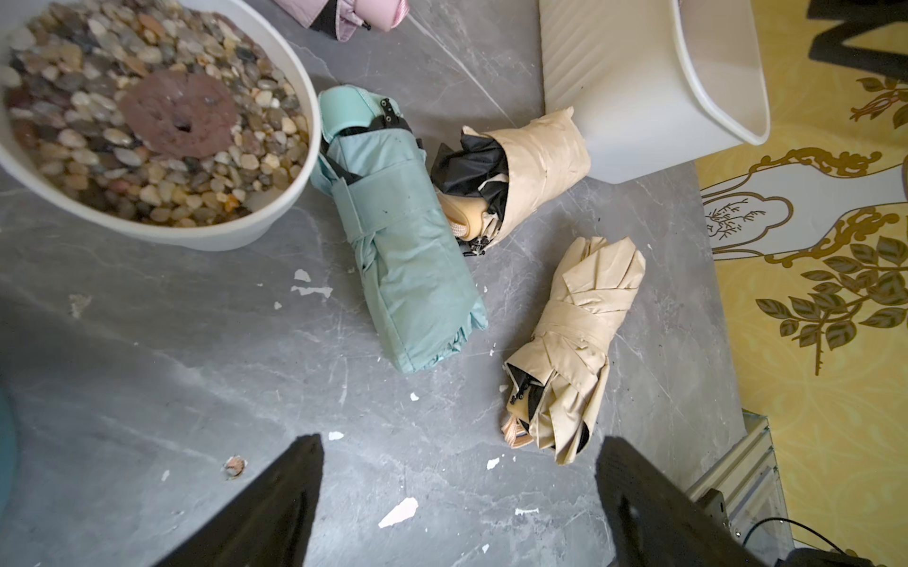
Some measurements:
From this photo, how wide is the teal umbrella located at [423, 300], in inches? 2.3
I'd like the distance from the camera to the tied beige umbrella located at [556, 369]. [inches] 9.4
